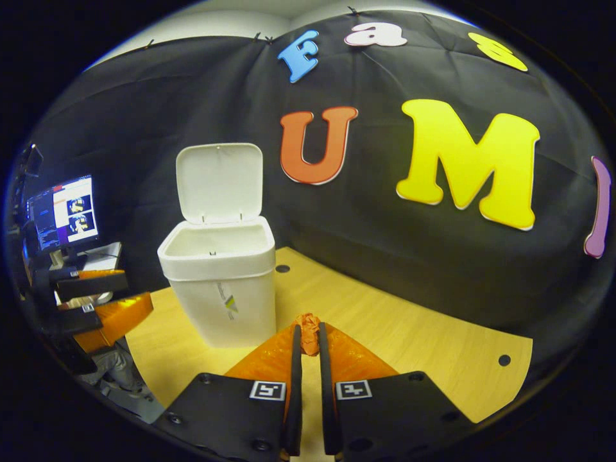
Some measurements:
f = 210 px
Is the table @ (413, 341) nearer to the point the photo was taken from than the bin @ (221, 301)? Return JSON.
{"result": false}
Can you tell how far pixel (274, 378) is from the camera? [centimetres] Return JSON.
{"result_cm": 6.9}
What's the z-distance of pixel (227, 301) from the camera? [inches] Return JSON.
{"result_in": 11.4}
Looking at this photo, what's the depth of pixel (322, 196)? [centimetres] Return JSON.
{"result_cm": 61.7}
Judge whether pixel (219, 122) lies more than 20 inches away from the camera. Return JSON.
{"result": true}
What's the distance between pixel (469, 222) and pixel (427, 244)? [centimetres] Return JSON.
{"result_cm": 12.2}
